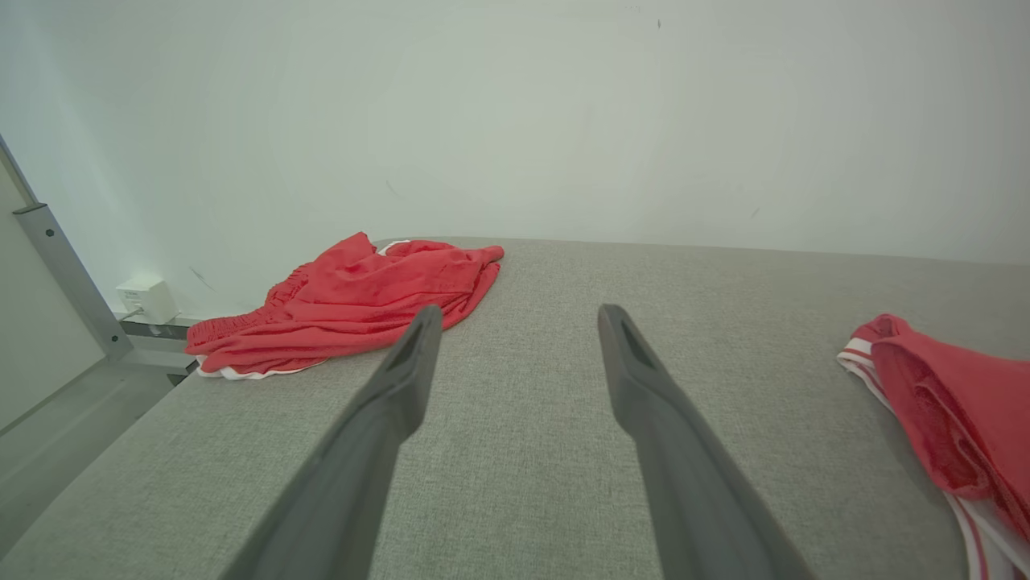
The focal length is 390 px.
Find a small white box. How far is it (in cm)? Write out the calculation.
Location: (146, 298)
Edges: (141, 273), (152, 324)
Apparent size = √((152 − 141)² + (324 − 273)²) = 52 px
Actual size ≈ 11.1 cm
Distance = focal length × actual size / apparent size = 390 × 11.1 / 52 = 83.2 cm
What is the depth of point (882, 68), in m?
0.475
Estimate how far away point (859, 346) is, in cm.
25.7
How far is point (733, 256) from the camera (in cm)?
42.1
